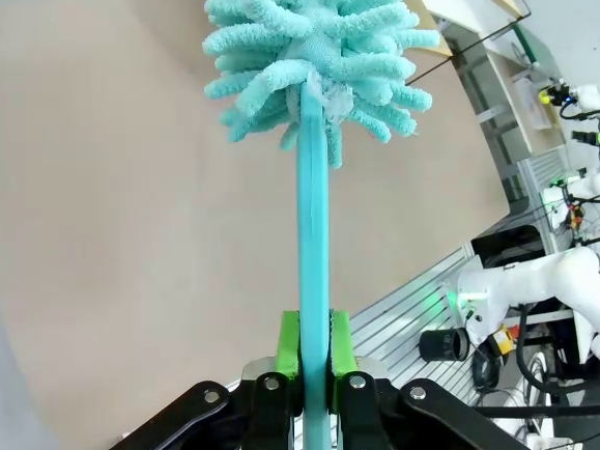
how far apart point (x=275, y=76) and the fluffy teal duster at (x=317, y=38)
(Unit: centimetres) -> Around 2.2cm.
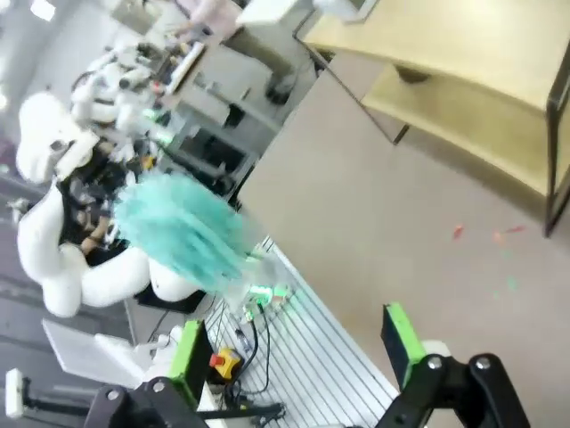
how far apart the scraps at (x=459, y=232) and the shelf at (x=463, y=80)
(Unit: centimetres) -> Around 35.0cm.
